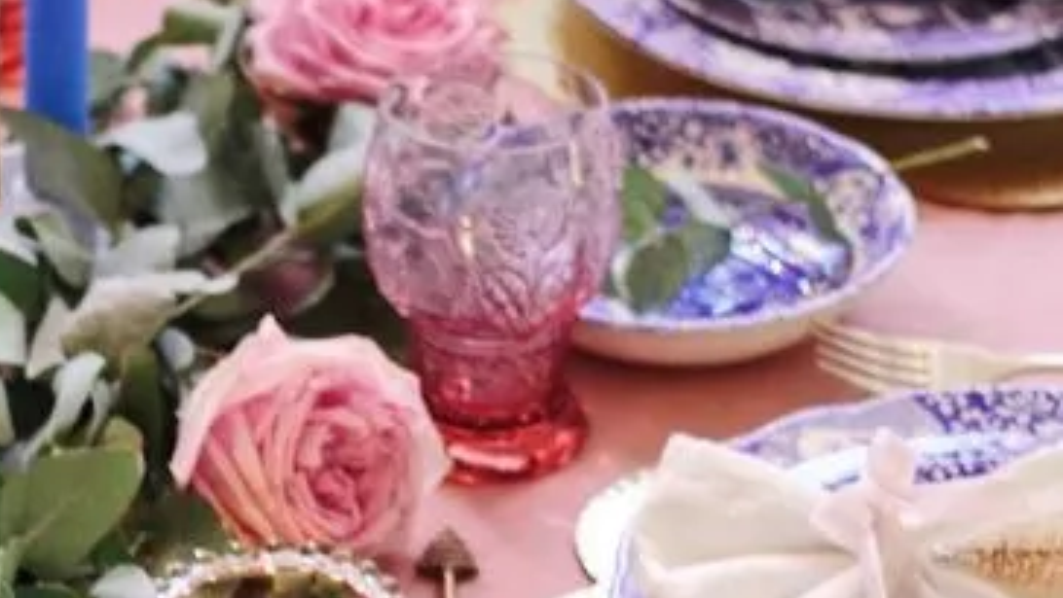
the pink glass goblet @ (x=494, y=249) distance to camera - 1.6 m
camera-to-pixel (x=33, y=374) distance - 1.6 m
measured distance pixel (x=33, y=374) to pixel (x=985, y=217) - 0.4 m
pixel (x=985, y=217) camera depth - 1.9 m
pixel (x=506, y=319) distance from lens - 1.7 m
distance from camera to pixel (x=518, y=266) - 1.6 m
